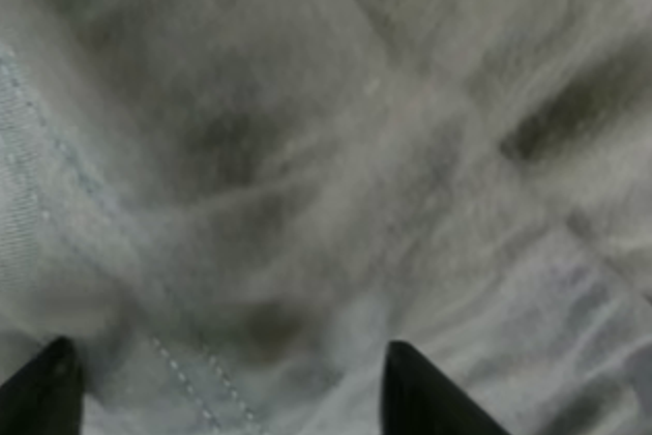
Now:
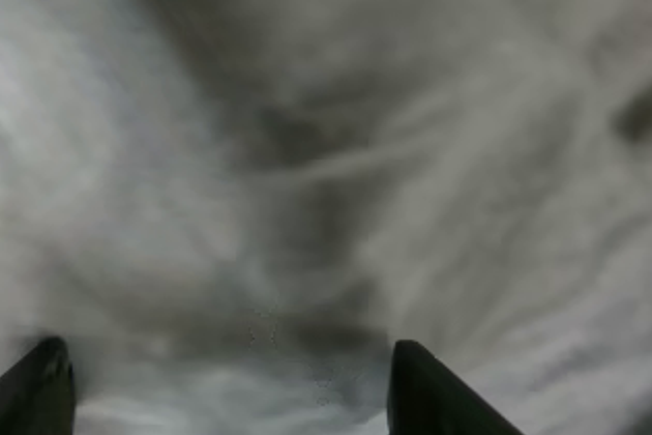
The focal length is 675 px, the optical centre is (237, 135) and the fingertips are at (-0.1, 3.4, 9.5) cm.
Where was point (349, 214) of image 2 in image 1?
[243, 245]
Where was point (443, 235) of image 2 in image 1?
[344, 257]
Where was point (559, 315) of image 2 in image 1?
[465, 328]
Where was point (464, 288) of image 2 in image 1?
[371, 306]
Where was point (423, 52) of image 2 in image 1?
[294, 95]
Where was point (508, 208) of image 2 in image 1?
[404, 229]
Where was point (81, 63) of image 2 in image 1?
out of view
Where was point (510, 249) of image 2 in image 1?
[411, 267]
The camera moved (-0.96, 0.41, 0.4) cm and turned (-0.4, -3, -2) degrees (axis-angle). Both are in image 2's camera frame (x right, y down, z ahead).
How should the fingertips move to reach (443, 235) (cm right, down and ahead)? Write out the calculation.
Match in image 1: (344, 257)
Lens distortion: small
With the camera's turn undone = (344, 257) rotated by (0.4, 3, 2) degrees = (376, 258)
Disparity in x = 376 - 443 = -67 px
Pixels from centre = 376 - 237 = 139 px
Depth = (focal length × move right - pixels from centre × move ahead) / disparity = (675 × (-0.96) - 139 × 0.4) / (-67) = (-648 - 55.6) / (-67) = -703.6 / (-67) = 10.5 cm
Right of the camera = (x - centre x) × depth / focal length = (443 - 237) × 10.5 / 675 = 3.2 cm
Down from the camera = (y - centre y) × depth / focal length = (235 - 135) × 10.5 / 675 = 1.6 cm
Offset = (right, down, depth) - fingertips = (3.2, 1.6, 10.5) - (-0.1, 3.4, 9.5) = (3.3, -1.8, 1.0) cm
Between the fingers? no
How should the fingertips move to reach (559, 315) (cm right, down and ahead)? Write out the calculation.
Match in image 1: (465, 328)
Lens distortion: small
With the camera's turn undone = (465, 328) rotated by (0.4, 3, 2) degrees = (498, 335)
Disparity in x = 498 - 559 = -61 px
Pixels from centre = 498 - 237 = 261 px
Depth = (focal length × move right - pixels from centre × move ahead) / disparity = (675 × (-0.96) - 261 × 0.4) / (-61) = (-648 - 104.4) / (-61) = -752.4 / (-61) = 12.3 cm
Right of the camera = (x - centre x) × depth / focal length = (559 - 237) × 12.3 / 675 = 5.9 cm
Down from the camera = (y - centre y) × depth / focal length = (315 - 135) × 12.3 / 675 = 3.3 cm
Offset = (right, down, depth) - fingertips = (5.9, 3.3, 12.3) - (-0.1, 3.4, 9.5) = (6.0, -0.1, 2.8) cm
Between the fingers? no
